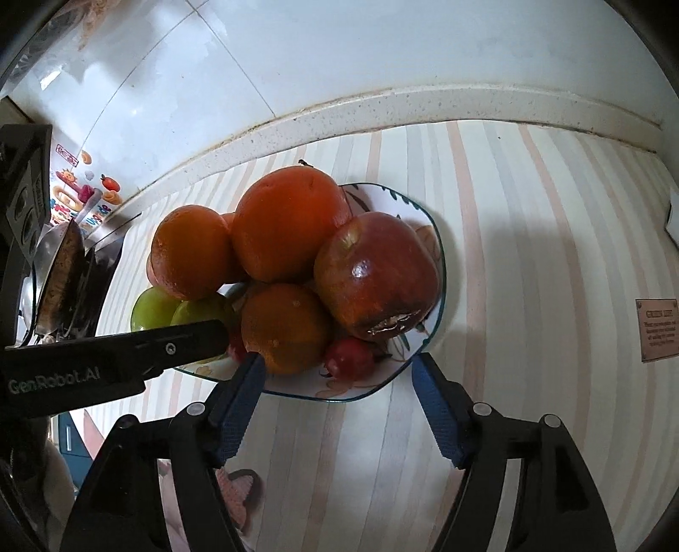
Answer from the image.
Would the bruised red apple go between two walls 1 inch apart? (Y/N)
If it isn't there, say absent. N.
